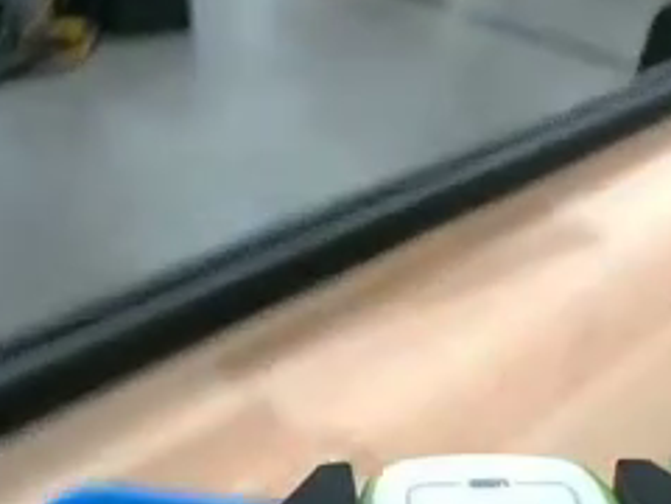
Estimate the camera's range to the surface at (18, 455). Use m. Leave out the unit. -> 0.24
When you look at this photo, can you tell me which of the two, the surface at (157, 259) or the surface at (6, 138), is positioned farther away from the camera that took it? -> surface at (6, 138)
Do you think the surface at (479, 96) or the surface at (88, 203) is closer to the camera? -> surface at (88, 203)
Find the depth of the surface at (599, 418). Use m. Leave out the unit. -> 0.26
